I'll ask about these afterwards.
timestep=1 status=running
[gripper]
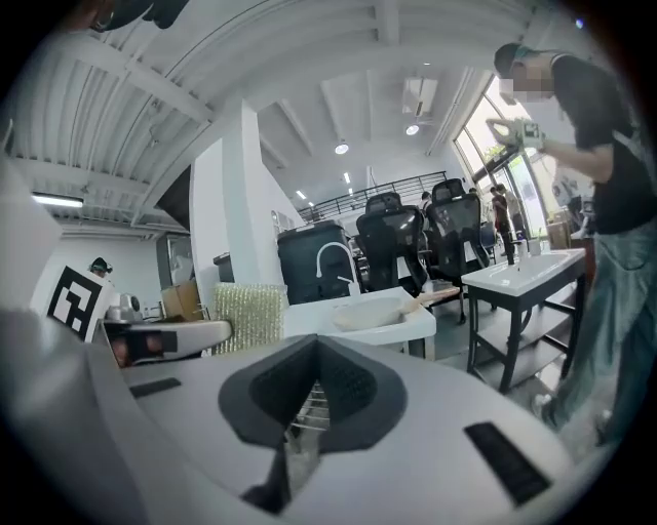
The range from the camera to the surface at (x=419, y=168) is 4906mm.
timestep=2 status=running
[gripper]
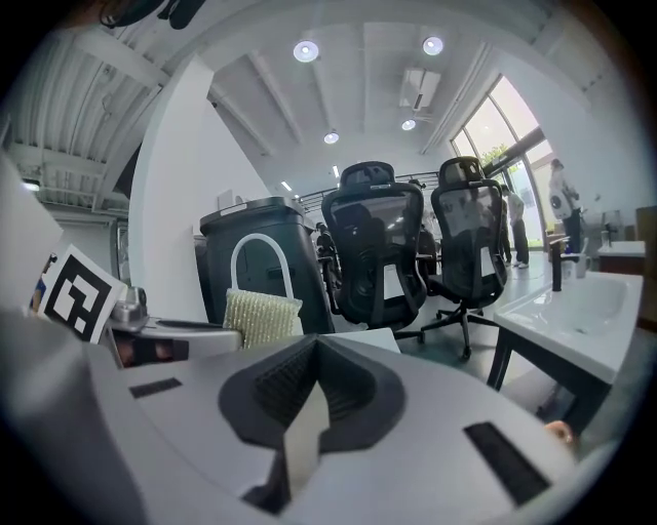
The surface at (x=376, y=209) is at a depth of 660mm.
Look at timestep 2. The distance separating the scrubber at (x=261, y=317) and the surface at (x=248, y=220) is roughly 572mm.
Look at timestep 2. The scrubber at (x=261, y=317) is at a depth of 167mm.
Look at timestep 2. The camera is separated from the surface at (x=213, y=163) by 1664mm.
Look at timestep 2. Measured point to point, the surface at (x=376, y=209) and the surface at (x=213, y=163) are 2317mm apart.
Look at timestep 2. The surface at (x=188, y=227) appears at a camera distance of 552mm.
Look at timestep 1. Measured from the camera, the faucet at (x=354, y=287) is 790mm away.
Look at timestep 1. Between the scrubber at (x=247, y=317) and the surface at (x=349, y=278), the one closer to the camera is the scrubber at (x=247, y=317).
